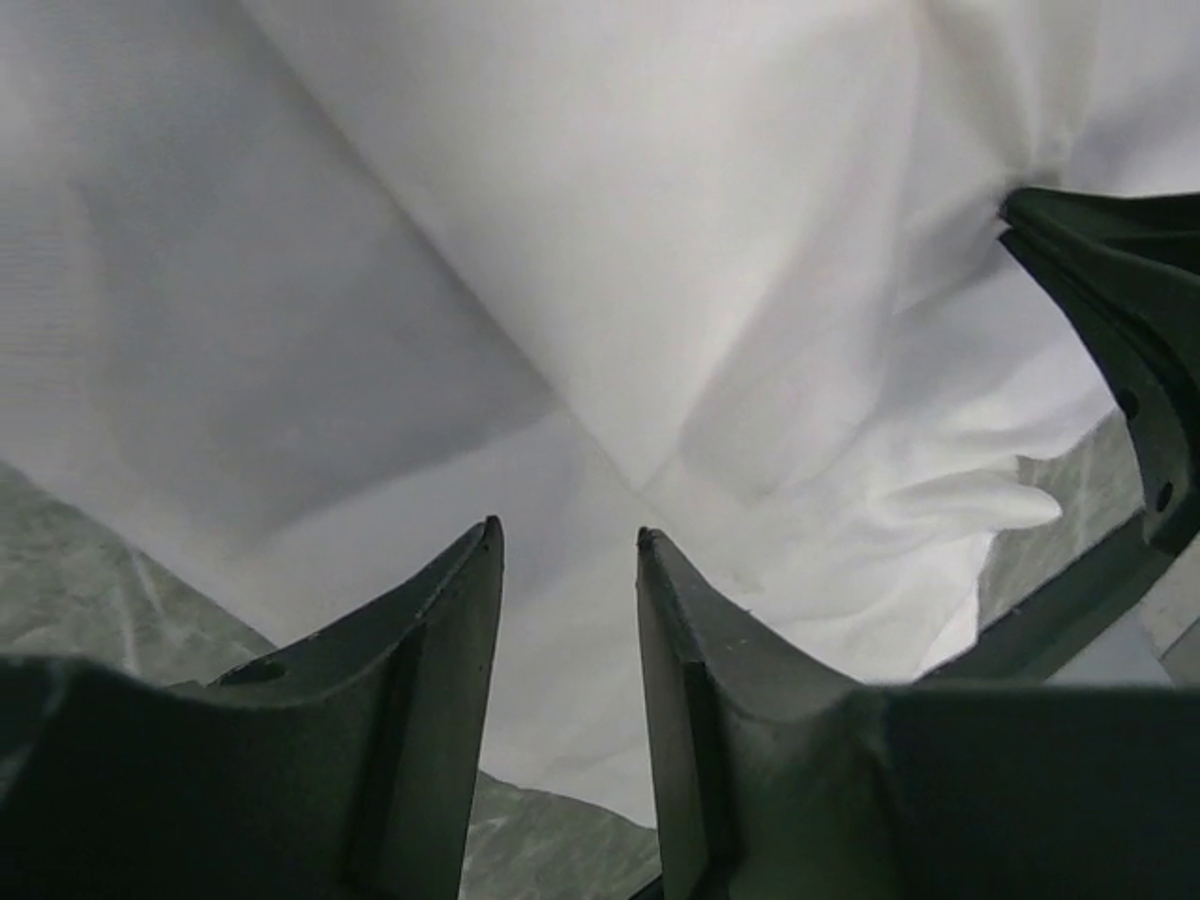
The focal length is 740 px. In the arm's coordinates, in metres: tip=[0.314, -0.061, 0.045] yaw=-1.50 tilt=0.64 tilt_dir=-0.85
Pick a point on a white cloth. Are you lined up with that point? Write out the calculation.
White cloth: pixel (368, 276)
Spot straight below the gripper: (496, 461)
Error right in the image ~ -0.025 m
Error up in the image ~ 0.049 m
Image right, in the arm's axes = (cos(yaw), sin(yaw)) = (cos(-1.50), sin(-1.50)) = (0.071, -0.997)
Image up, in the arm's axes = (-sin(yaw), cos(yaw)) = (0.997, 0.071)
Move = error right * image right + error up * image up = -0.025 * (0.071, -0.997) + 0.049 * (0.997, 0.071) = (0.047, 0.028) m
Goal = tip + move = (0.314, -0.061) + (0.047, 0.028) = (0.361, -0.033) m
Length of the move = sqrt(0.047**2 + 0.028**2) = 0.055 m
Lined up (within 0.02 m)? 0.055 >= 0.02, so no
